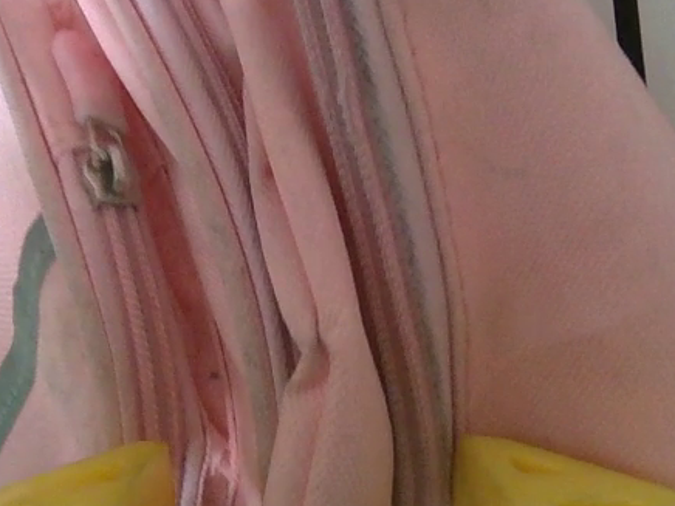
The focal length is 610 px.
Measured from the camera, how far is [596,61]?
0.276ft

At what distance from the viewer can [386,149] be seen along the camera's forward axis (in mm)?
85

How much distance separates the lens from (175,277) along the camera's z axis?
0.11 metres

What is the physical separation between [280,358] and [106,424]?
0.03m

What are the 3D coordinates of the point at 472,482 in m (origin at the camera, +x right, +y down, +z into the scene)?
(0.018, 0.030, 0.081)

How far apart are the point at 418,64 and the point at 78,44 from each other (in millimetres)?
67

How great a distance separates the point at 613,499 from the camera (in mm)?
72

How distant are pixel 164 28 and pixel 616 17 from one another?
0.244 feet

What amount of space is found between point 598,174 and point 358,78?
0.04 meters

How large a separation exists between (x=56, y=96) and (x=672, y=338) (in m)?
0.11

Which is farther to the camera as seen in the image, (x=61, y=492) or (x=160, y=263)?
(x=160, y=263)

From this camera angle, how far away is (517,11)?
0.09 metres

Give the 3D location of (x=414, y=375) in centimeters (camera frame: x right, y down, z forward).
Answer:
(1.1, 1.8, 8.9)

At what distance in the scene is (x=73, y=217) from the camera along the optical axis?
0.343 ft

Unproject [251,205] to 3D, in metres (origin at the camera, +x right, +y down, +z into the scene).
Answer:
(-0.014, -0.008, 0.101)

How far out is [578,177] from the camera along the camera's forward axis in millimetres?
85

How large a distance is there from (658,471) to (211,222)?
74 mm

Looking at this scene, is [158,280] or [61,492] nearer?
[61,492]

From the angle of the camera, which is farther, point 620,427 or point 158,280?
point 158,280

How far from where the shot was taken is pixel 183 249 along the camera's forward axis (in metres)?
0.11

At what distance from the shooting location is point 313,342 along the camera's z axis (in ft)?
0.29
